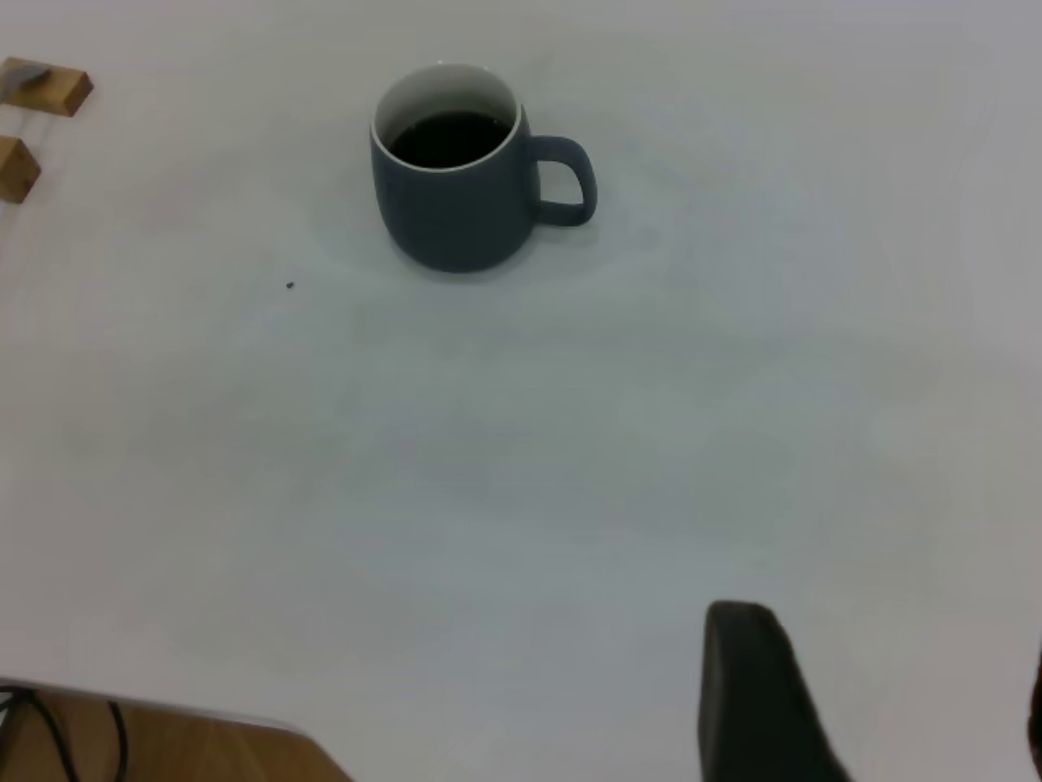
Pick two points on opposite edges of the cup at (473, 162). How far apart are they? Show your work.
Physical span ≈ 11.3 cm
Endpoints: (428, 69), (516, 251)
Apparent span = sqrt((516 - 428)^2 + (251 - 69)^2) = 202 px
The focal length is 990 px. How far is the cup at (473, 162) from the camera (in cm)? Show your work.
Depth = focal length * physical span / apparent span = 990 * 11.3 / 202 = 55.4 cm
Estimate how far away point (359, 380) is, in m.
0.560
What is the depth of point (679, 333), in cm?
56.3
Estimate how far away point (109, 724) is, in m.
0.494
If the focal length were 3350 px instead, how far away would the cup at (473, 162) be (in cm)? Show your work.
Depth = focal length * physical span / apparent span = 3350 * 11.3 / 202 = 187.4 cm
